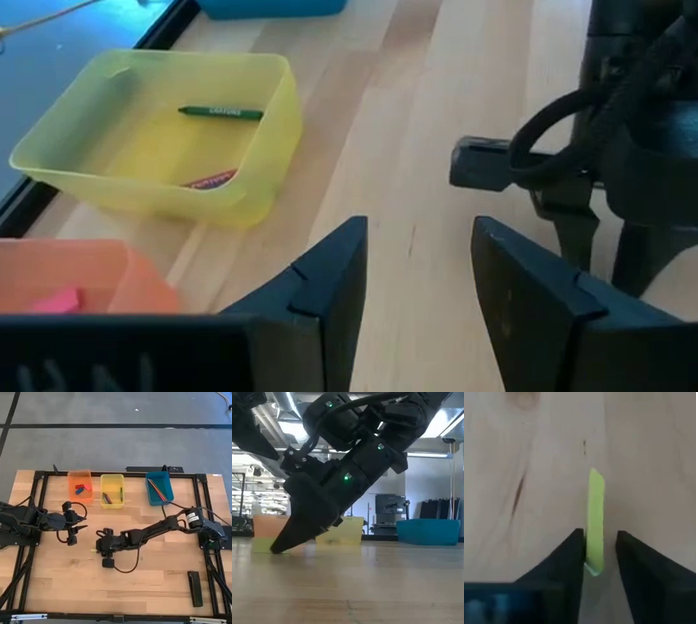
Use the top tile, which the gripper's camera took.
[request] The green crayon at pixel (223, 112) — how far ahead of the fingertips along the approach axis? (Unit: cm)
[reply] 27.7 cm forward.
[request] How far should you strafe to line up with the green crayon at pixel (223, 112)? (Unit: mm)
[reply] Approximately 161 mm left.
